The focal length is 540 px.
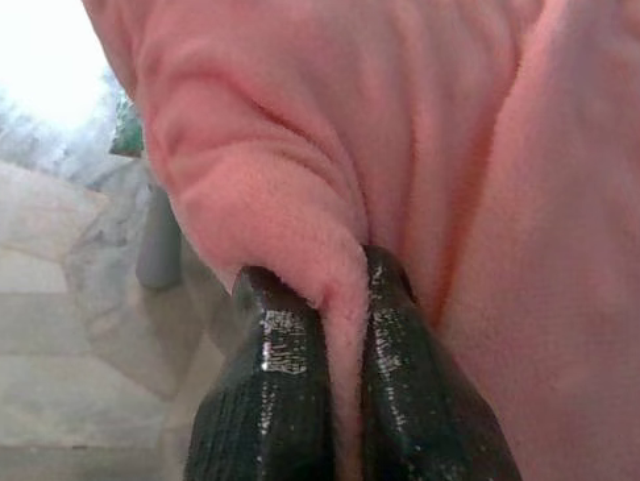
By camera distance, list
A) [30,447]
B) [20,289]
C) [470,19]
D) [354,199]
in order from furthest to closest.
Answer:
[20,289]
[30,447]
[470,19]
[354,199]

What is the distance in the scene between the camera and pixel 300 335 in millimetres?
68

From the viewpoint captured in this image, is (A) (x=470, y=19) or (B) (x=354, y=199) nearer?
(B) (x=354, y=199)

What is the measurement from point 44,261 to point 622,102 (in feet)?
3.414

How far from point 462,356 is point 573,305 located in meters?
0.025

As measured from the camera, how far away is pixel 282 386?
0.061 m

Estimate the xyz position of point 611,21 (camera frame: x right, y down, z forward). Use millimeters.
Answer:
(70, -53, 133)

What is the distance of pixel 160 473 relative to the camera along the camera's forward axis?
0.794 metres

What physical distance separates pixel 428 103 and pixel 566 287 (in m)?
0.045

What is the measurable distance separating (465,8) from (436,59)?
0.018 meters

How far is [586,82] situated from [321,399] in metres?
0.101

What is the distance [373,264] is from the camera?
0.083m

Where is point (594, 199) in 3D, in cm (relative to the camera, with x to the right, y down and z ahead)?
(5.6, -0.8, 11.2)

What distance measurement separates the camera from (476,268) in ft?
0.331

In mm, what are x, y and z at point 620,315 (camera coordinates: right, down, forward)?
(57, 14, 105)

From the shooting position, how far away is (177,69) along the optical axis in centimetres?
11.2

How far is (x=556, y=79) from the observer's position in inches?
4.73

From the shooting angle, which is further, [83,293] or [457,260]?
[83,293]

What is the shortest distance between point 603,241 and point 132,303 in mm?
953

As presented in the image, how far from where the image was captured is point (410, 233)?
10.5 centimetres

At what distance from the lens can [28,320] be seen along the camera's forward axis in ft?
2.954

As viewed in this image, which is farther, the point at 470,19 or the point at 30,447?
the point at 30,447

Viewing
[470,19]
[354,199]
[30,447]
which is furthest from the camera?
[30,447]
